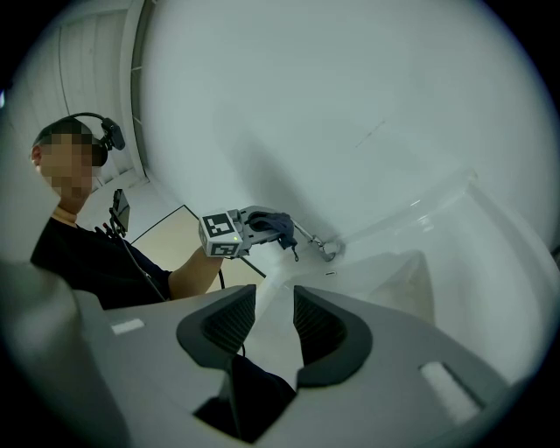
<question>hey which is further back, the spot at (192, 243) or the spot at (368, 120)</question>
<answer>The spot at (192, 243)</answer>
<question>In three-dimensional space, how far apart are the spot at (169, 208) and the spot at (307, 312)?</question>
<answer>About 1857 mm</answer>
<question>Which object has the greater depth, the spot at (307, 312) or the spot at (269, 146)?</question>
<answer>The spot at (269, 146)</answer>
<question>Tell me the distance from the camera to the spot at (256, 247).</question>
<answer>About 893 mm</answer>
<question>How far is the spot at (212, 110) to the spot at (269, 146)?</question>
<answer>About 311 mm</answer>
